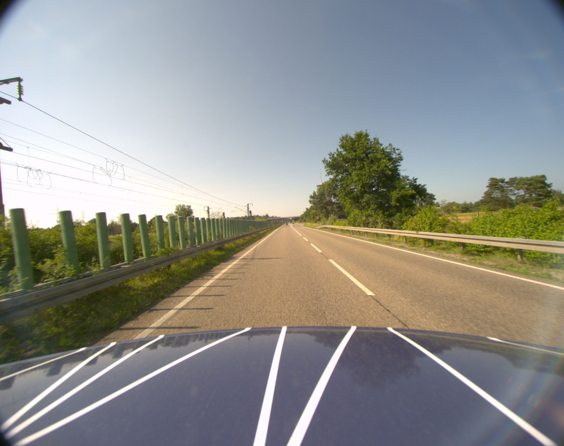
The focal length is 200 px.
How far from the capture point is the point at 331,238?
729 inches

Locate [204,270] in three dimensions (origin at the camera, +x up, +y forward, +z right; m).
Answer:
(-1.63, 7.08, -2.69)

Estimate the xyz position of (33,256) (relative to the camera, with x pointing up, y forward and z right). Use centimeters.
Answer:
(-82, 514, -615)

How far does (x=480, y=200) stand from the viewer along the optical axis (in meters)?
76.1

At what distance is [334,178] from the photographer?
922 inches

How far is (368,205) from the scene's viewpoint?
69.6 ft

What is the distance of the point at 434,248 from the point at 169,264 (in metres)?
11.5

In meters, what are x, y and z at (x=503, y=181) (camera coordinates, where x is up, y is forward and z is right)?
(14.47, 70.70, 77.35)

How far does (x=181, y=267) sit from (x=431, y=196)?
94.4m

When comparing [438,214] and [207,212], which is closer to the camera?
[438,214]

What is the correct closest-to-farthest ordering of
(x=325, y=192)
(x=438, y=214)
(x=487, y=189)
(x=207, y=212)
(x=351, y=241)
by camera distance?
(x=438, y=214), (x=351, y=241), (x=325, y=192), (x=207, y=212), (x=487, y=189)

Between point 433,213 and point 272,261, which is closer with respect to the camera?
point 272,261

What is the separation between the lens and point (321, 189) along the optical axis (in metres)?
49.5

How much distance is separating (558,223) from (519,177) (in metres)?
96.1

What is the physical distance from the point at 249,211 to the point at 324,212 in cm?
3026

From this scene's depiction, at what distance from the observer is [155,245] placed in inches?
249

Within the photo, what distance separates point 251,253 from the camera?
1131 centimetres

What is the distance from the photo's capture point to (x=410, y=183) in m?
18.8

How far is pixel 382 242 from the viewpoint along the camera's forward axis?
14.0 m

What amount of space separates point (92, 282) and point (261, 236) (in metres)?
18.1

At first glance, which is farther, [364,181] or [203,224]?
[364,181]

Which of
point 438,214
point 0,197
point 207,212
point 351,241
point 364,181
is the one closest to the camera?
point 0,197

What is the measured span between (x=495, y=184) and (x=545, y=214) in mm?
91563
